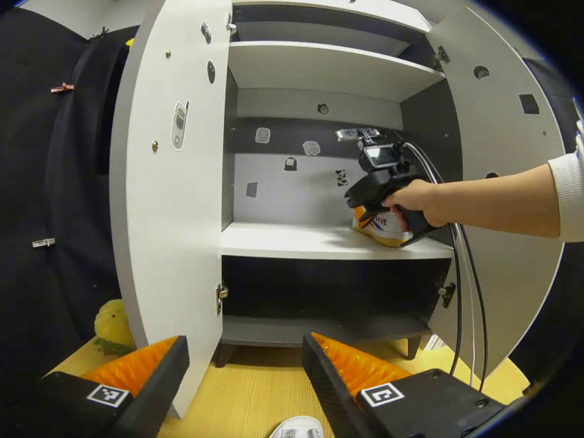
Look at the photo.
[request] Let me know the depth of pixel (408,287). Round it.
[reply] 0.58 m.
[request] Give a pixel on a yellow toy, and its distance along the optical axis in m. Don't guess: give "n/a" if it isn't shown.
[reply] (111,324), 0.41 m
[request] how far is pixel (193,278) from pixel (218,42) in real life
Round it.
[reply] 0.40 m.
[request] Locate the white shoe cabinet with one point. Don't guess: give "n/a" if it isn't shown.
[reply] (321,241)
